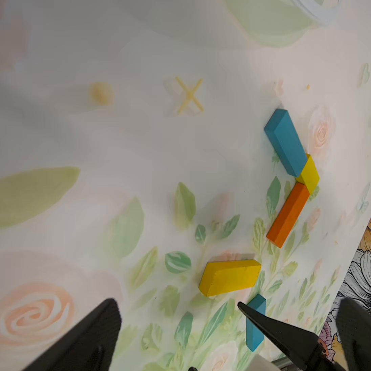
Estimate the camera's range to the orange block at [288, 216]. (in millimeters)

290 millimeters or so.

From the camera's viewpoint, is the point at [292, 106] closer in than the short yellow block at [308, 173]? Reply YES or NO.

YES

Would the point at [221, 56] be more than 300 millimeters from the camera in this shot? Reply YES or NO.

NO

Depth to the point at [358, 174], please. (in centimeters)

It's 43.3 centimeters away.

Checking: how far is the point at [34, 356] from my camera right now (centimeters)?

17.2 centimeters from the camera.

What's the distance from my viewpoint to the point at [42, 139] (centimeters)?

I'd say 13.8 centimeters.

